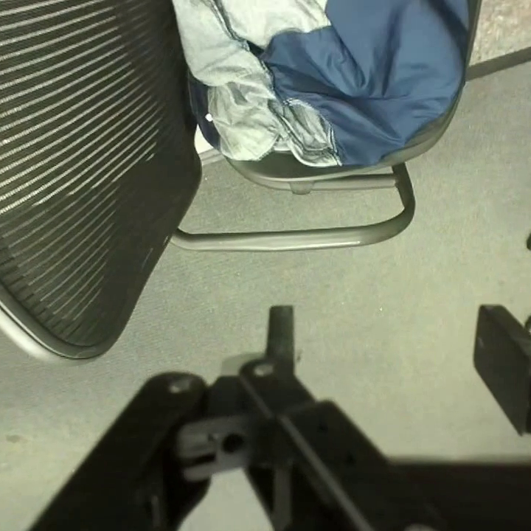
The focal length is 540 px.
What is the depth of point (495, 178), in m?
1.497
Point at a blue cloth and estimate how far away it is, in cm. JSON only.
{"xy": [371, 68], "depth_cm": 70.5}
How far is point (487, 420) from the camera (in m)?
2.096
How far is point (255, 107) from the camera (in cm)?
79.5
